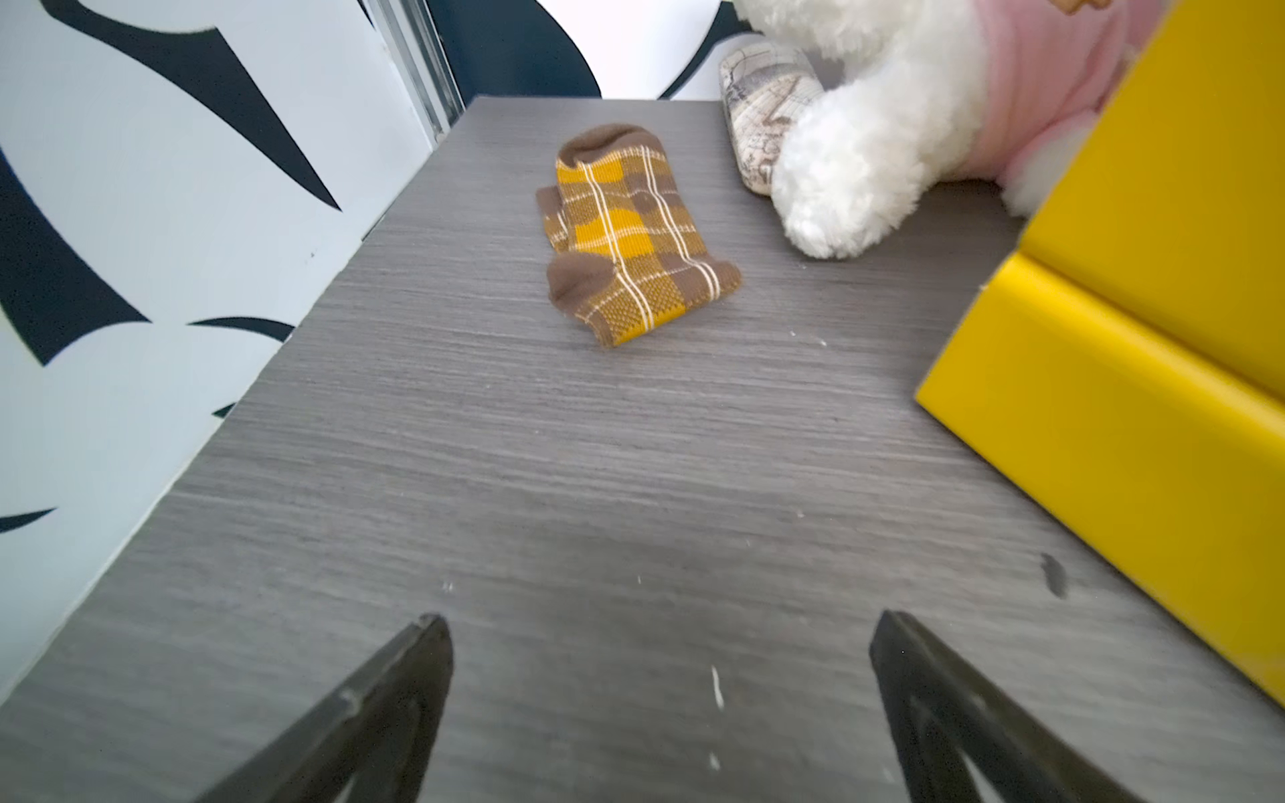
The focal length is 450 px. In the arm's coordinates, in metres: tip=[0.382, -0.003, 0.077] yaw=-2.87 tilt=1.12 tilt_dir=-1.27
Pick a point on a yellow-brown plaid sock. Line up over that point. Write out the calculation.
Yellow-brown plaid sock: at (627, 235)
Where the gripper would land: (664, 677)
Error right in the picture ≈ -0.016 m
Error up in the picture ≈ 0.190 m
Picture right, in the arm's axes = (cos(yaw), sin(yaw)) = (cos(-2.87), sin(-2.87)) = (-0.963, -0.268)
Picture up, in the arm's axes = (-sin(yaw), cos(yaw)) = (0.268, -0.963)
Move = error right × picture right + error up × picture up = -0.016 × (-0.963, -0.268) + 0.190 × (0.268, -0.963) = (0.066, -0.179) m
Goal = tip + move = (0.382, -0.003) + (0.066, -0.179) = (0.448, -0.182) m
Distance to move = √(0.066² + (-0.179)²) = 0.191 m
Lined up before the move (within 0.02 m)? 0.191 ≥ 0.02, so no
